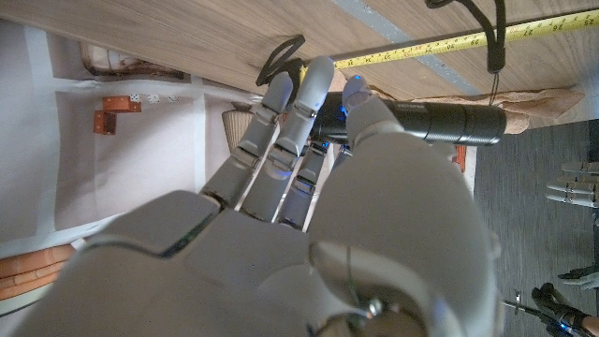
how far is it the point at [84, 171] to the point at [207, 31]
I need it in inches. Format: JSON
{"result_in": 10.0}
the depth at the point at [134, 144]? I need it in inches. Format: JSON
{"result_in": 12.9}
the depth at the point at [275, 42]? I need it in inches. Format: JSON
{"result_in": 11.2}
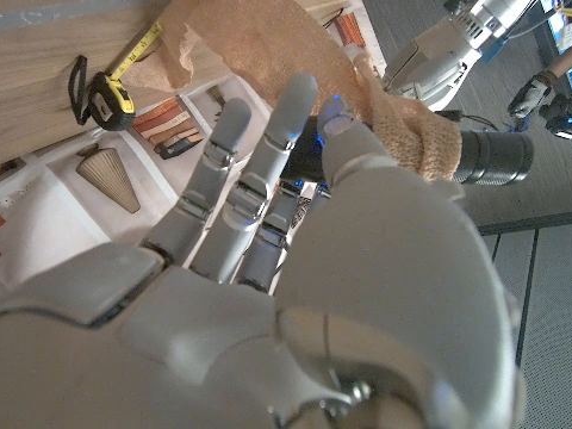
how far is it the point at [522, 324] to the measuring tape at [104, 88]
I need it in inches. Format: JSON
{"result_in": 74.0}
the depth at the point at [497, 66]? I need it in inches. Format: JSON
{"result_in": 63.5}
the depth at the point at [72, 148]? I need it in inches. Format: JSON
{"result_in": 17.9}
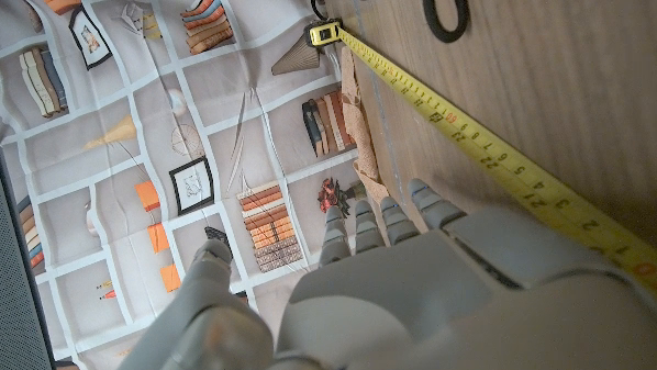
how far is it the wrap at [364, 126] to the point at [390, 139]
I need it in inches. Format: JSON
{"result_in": 4.8}
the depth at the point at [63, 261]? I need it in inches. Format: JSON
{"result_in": 23.7}
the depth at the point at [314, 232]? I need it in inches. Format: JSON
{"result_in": 23.2}
